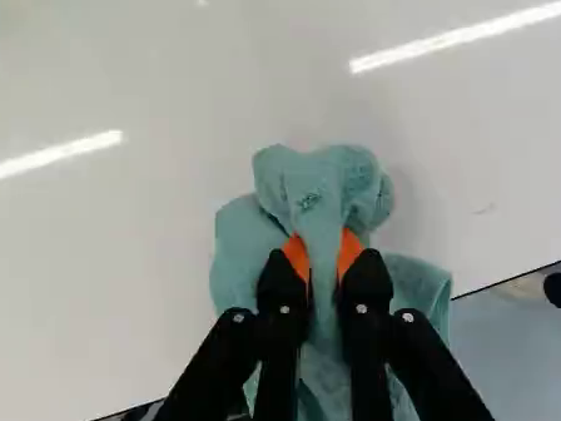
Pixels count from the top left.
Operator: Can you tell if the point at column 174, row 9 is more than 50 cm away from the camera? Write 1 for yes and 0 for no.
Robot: 0
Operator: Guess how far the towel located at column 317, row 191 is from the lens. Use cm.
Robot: 14.3 cm
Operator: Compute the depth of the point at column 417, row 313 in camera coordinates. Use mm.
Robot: 122 mm
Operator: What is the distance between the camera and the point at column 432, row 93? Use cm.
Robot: 26.8 cm
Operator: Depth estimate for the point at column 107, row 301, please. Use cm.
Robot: 29.9 cm
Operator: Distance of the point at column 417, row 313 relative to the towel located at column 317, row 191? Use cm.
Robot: 6.9 cm
